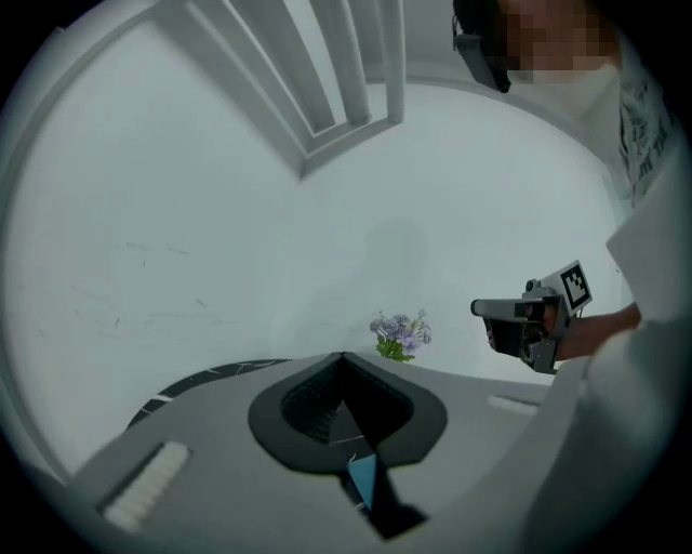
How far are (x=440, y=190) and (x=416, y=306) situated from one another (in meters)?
0.537

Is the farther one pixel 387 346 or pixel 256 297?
pixel 256 297

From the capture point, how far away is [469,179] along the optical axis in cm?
60.3

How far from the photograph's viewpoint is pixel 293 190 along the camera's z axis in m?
0.799

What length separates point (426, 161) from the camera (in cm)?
66.7

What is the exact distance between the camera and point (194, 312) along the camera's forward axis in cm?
38.0

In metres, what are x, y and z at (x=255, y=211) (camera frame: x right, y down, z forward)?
(-0.348, -0.249, 0.582)

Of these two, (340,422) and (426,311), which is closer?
(340,422)

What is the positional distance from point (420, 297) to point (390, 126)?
96.0 cm

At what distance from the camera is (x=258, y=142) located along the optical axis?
49.9 centimetres

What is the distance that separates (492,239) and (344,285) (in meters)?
0.692

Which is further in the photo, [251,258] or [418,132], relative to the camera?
[418,132]

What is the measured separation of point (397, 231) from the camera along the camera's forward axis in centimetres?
67.3

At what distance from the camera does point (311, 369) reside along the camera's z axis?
7.7 centimetres

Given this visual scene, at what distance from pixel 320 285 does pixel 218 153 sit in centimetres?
63.3

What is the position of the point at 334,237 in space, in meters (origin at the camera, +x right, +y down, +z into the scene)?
(-0.040, -0.169, 0.742)

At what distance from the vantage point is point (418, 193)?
664mm

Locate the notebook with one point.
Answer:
(363, 480)
